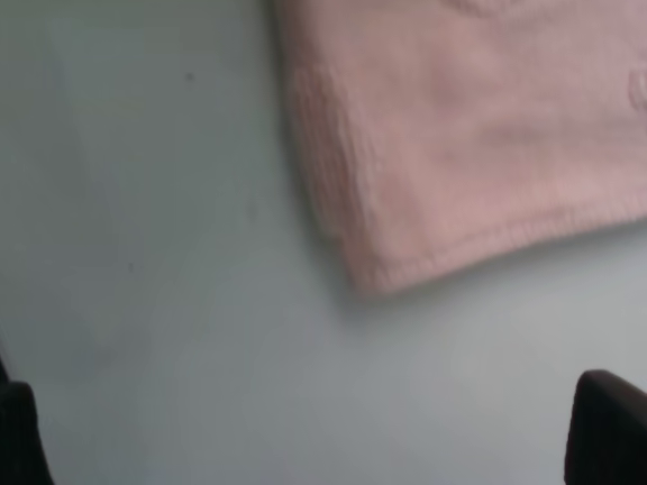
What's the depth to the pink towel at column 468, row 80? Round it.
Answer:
about 0.15 metres
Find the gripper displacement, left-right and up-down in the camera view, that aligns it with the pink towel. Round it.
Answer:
right: 0.04 metres, up: 0.04 metres
